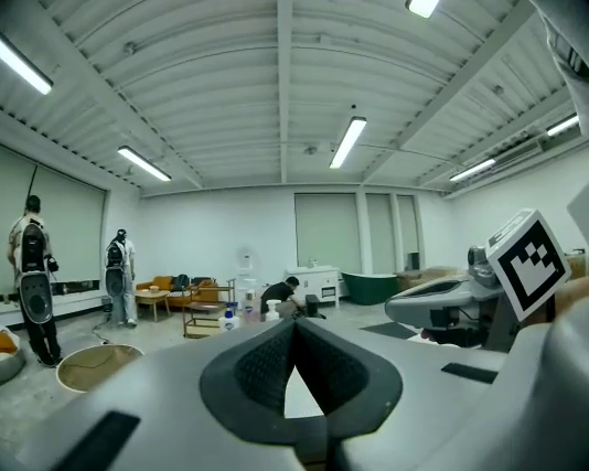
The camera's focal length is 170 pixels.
point 339,92 depth estimate (meters) = 1.58
distance from point 336,252 to point 268,280 (meters) = 1.72
point 403,244 depth value (meters) = 4.03
farther from lens, point 336,252 or point 274,152 = point 336,252
depth of point 386,145 (meters) = 2.59
point 344,196 observed depth (meters) = 4.09
point 268,280 depth estimate (meters) = 3.58
distance point 386,145 to point 339,92 (meters) = 1.51
